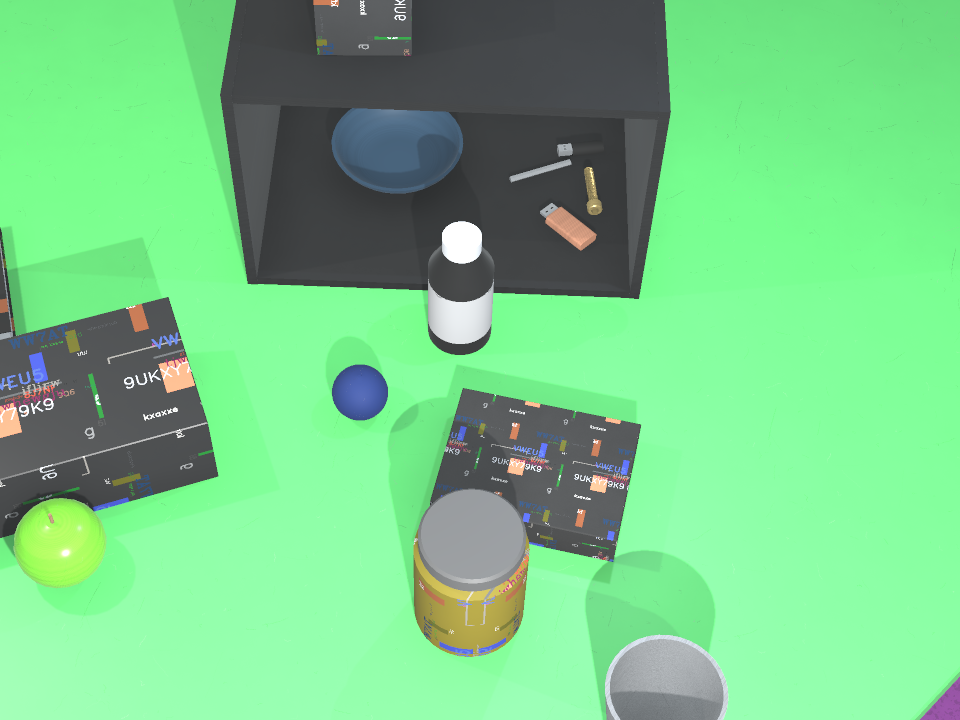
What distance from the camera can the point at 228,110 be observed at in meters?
1.160

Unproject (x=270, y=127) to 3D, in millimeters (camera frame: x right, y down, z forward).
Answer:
(-176, -195, 1365)

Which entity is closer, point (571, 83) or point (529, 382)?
point (571, 83)

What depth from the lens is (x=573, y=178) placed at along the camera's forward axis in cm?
138.8

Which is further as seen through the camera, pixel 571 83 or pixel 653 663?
pixel 571 83

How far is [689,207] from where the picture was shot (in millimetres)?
1383

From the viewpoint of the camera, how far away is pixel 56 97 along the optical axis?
4.723 ft

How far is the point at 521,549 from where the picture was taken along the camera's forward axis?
3.479ft

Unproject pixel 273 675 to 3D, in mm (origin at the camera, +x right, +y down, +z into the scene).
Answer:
(-143, 218, 1123)

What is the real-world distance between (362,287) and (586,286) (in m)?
0.182

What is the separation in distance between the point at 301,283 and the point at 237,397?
11.9 centimetres

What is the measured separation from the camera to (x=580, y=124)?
1425 mm

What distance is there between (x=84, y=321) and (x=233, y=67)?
0.219m

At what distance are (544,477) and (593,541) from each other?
60 millimetres

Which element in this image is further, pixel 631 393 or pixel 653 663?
pixel 631 393

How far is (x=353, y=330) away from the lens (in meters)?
1.298

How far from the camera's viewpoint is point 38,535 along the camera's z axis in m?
1.118
